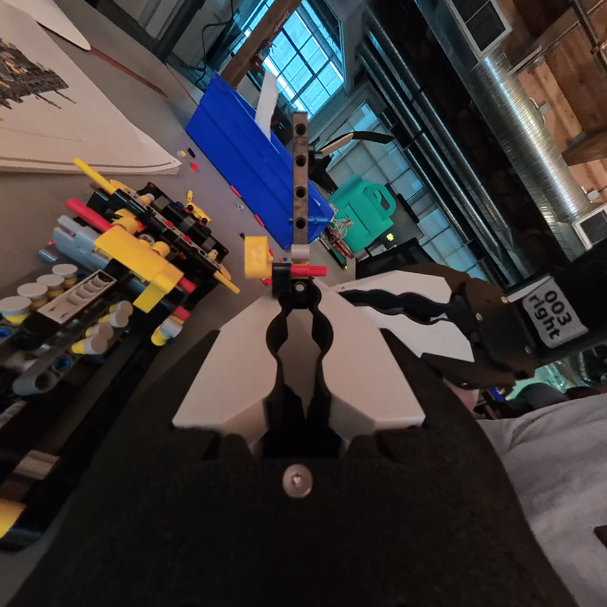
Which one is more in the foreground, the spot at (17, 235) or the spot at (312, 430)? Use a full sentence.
For the spot at (17, 235) versus the spot at (312, 430), closer to the camera is the spot at (17, 235).
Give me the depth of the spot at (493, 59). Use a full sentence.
Looking through the camera, the spot at (493, 59) is about 255.6 cm away.
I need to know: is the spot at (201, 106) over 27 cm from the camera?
Yes.
